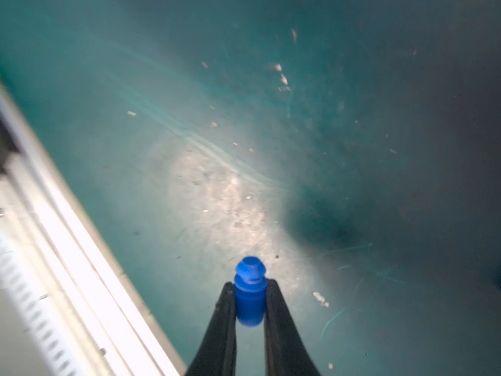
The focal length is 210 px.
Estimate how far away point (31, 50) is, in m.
0.192
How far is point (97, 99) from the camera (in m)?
0.176
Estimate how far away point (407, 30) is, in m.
0.118
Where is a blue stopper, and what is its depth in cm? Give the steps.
Pixel: (250, 279)
Opposite edges: (234, 291), (265, 291)
Size in the image = 265 − 234 = 31 px
Physical size ≈ 1.3 cm
Distance = focal length × physical size / size in the image = 210 × 1.3 / 31 = 8.8 cm
